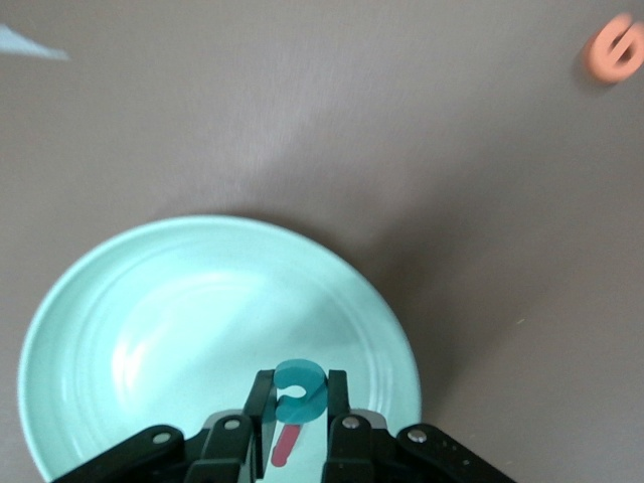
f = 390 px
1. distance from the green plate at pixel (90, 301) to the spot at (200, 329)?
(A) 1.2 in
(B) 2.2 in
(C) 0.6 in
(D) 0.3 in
B
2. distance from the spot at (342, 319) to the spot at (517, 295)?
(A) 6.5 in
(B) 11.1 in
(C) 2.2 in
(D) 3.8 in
D
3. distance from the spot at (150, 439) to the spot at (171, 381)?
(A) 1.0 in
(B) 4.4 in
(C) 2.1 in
B
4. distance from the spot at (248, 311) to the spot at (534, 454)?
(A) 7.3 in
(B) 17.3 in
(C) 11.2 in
A
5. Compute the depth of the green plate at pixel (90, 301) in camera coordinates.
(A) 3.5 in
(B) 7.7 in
B
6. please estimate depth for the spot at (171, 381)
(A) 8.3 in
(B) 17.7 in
A
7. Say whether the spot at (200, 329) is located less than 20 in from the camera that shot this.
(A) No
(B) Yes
B
